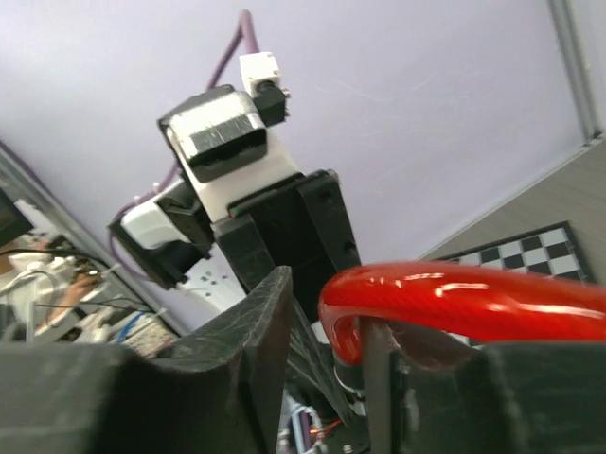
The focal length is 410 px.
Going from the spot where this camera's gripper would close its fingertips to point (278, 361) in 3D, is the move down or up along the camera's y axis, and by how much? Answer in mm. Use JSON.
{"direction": "down", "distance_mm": 23}

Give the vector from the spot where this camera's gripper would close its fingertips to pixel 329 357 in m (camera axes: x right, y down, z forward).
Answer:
(0.006, 0.053, 0.070)

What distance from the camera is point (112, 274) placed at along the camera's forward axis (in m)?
0.824

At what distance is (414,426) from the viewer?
0.061m

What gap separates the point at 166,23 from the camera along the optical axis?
695 millimetres

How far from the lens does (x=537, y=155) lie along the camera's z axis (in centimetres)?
89.8

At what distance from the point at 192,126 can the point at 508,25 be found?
0.820 meters

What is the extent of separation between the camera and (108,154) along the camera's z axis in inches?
29.94

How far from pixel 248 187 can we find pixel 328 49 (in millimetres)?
601

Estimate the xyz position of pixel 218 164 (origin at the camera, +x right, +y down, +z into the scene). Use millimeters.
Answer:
(-43, -32, 214)

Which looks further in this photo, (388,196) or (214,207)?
(388,196)

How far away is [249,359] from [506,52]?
915 mm

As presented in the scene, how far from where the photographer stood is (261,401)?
0.317 ft

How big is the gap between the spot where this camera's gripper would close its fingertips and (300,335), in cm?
8.2

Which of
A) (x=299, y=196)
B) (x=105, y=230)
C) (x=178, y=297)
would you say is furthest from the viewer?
(x=178, y=297)

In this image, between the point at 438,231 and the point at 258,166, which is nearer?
the point at 258,166

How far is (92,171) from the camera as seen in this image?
2.519 ft

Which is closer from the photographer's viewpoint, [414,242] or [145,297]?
[145,297]

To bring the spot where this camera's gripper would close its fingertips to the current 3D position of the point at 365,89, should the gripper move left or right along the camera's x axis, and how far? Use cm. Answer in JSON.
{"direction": "right", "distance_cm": 11.5}

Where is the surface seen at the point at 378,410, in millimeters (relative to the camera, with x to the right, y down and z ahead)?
(18, 45, 98)

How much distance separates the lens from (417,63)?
78.2 cm

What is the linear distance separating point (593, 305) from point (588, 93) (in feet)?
3.273

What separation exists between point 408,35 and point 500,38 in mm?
197

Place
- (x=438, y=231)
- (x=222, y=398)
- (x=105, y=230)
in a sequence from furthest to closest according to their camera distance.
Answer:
(x=438, y=231), (x=105, y=230), (x=222, y=398)

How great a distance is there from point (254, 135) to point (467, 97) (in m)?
0.750

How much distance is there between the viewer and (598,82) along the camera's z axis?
80.0cm

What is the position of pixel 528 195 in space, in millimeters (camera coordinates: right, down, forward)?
(468, -66, 813)
